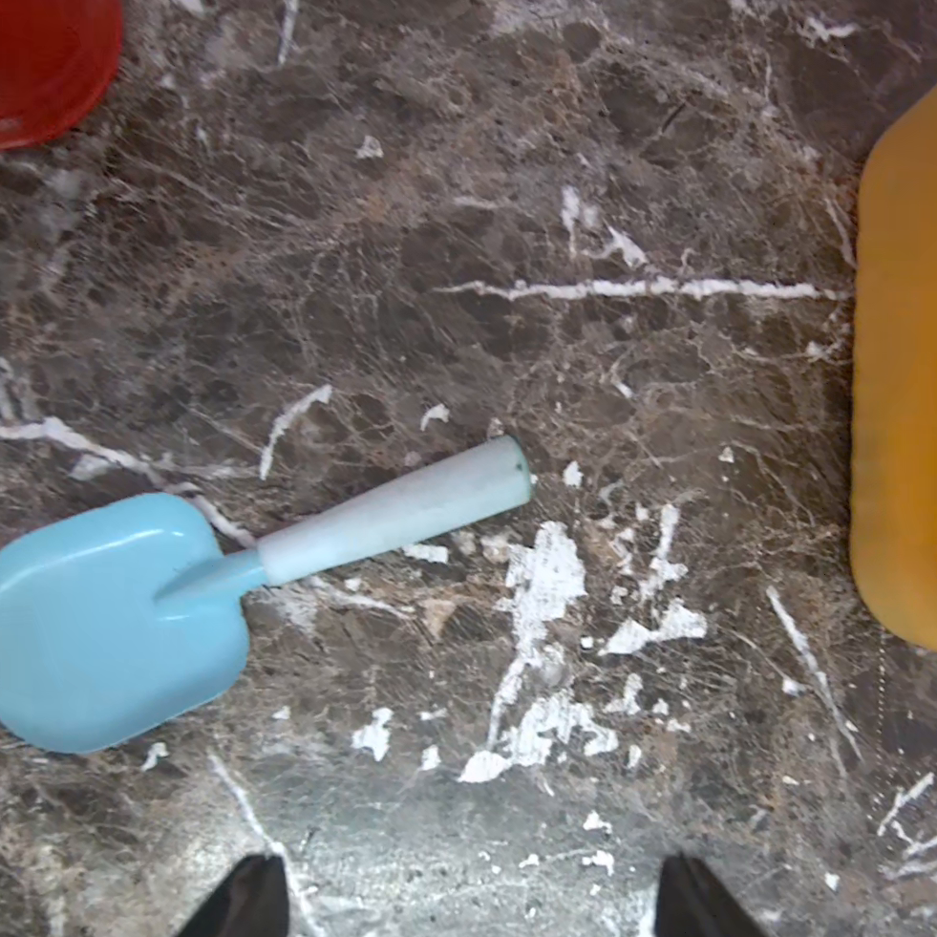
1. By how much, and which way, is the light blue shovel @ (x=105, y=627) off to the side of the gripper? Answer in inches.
Measured left/right from the fingertips, the light blue shovel @ (x=105, y=627) sits 5 inches left.
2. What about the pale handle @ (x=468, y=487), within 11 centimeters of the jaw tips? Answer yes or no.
No
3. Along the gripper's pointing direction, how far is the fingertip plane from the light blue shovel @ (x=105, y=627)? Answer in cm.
The remaining forward travel before the fingers are even with the light blue shovel @ (x=105, y=627) is 12 centimeters.
